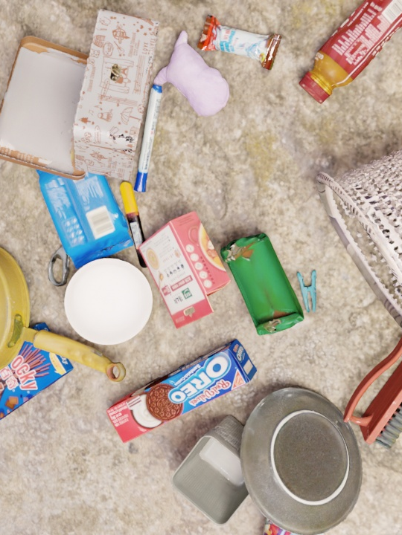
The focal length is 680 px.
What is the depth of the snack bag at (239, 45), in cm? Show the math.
Edge pixels: (202, 30), (276, 53)
Real size ≈ 10.1 cm
Size in pixels = √((276 - 202)² + (53 - 30)²) = 77 px
Depth = focal length · real size / size in pixels = 680 · 10.1 / 77 = 89.2 cm
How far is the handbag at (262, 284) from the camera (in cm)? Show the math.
Edge pixels: (240, 238), (284, 329)
Real size ≈ 12.8 cm
Size in pixels = √((284 - 240)² + (329 - 238)²) = 101 px
Depth = focal length · real size / size in pixels = 680 · 12.8 / 101 = 86.2 cm
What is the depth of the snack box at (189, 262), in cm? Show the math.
Edge pixels: (165, 224), (209, 314)
Real size ≈ 13.2 cm
Size in pixels = √((209 - 165)² + (314 - 224)²) = 100 px
Depth = focal length · real size / size in pixels = 680 · 13.2 / 100 = 89.8 cm
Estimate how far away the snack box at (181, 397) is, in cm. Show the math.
Edge pixels: (113, 426), (249, 357)
Real size ≈ 21.0 cm
Size in pixels = √((249 - 113)² + (426 - 357)²) = 153 px
Depth = focal length · real size / size in pixels = 680 · 21.0 / 153 = 93.3 cm
